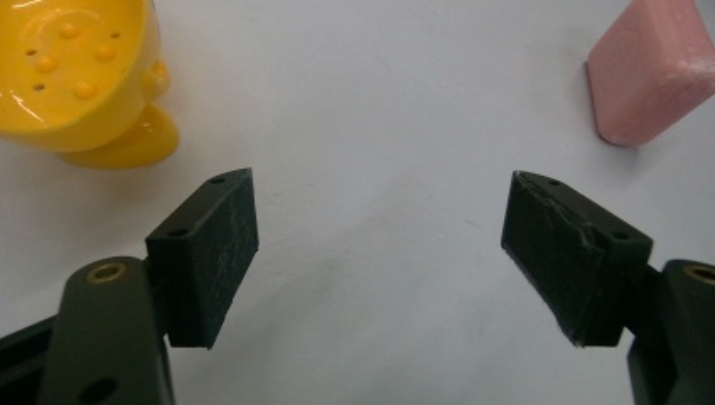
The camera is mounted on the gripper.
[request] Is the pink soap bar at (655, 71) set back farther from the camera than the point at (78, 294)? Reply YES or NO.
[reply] YES.
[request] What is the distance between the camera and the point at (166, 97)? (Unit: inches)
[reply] 7.1 in from the camera.
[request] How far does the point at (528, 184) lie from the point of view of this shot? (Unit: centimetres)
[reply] About 9.7 cm from the camera.
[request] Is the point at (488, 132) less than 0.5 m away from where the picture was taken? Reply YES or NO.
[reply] YES.
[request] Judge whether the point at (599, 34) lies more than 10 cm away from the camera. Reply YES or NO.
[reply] YES.
